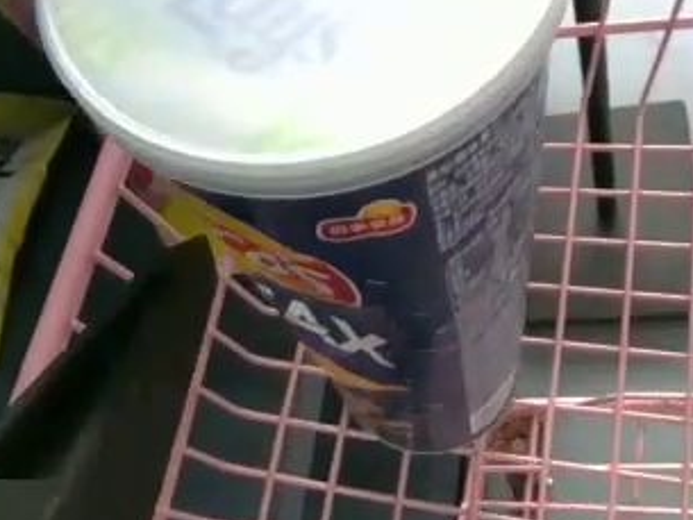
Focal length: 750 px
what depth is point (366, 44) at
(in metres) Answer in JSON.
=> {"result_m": 0.099}
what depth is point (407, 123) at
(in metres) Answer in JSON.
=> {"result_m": 0.094}
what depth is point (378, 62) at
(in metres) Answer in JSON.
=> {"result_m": 0.098}
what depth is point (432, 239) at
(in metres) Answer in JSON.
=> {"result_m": 0.118}
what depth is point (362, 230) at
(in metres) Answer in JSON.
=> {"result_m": 0.110}
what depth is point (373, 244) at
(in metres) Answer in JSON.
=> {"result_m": 0.115}
